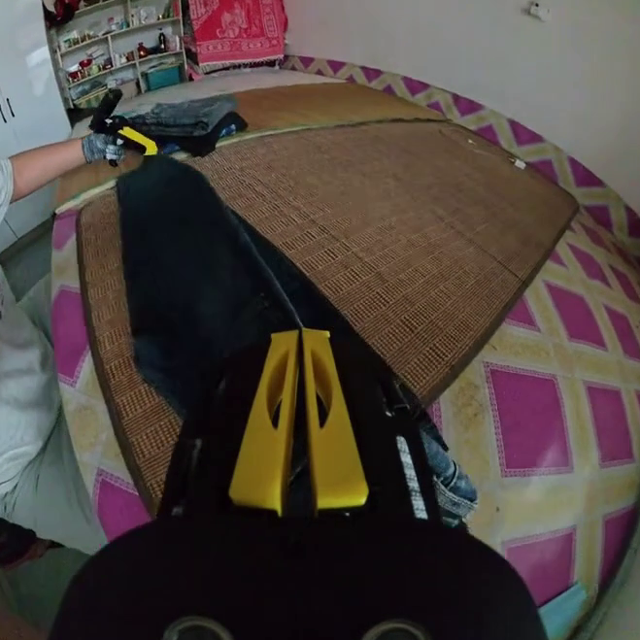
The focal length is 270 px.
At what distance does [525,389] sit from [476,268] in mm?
318

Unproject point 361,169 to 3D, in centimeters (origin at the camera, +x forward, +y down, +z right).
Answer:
(86.1, -51.4, 14.6)

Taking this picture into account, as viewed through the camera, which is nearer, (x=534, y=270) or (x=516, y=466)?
(x=516, y=466)

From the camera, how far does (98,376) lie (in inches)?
14.95

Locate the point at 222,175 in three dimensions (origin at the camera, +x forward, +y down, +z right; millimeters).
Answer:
(770, -460, -301)

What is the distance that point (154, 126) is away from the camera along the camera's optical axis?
802mm

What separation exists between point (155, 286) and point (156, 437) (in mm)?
288

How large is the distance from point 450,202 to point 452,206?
0.024 metres

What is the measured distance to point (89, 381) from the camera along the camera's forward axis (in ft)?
1.231

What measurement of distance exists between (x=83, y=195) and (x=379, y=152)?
115.2 cm

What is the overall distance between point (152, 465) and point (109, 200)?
83.6 cm

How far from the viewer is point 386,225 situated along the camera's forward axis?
67.4cm

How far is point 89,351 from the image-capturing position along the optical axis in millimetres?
408

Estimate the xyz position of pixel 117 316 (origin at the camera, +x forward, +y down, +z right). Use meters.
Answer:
(0.450, -0.012, -0.397)

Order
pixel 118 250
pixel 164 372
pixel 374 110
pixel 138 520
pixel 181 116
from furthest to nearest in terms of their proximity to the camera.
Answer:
pixel 374 110 → pixel 181 116 → pixel 118 250 → pixel 164 372 → pixel 138 520

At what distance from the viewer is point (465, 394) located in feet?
1.398

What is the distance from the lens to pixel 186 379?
0.378 m

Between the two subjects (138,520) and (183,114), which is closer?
(138,520)

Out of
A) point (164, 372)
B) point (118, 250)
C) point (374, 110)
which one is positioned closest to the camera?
point (164, 372)

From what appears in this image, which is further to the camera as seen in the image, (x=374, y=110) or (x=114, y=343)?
(x=374, y=110)

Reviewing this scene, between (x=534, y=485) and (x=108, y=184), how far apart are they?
1450 mm

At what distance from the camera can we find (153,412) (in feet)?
1.166

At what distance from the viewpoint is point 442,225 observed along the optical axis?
71.1 cm
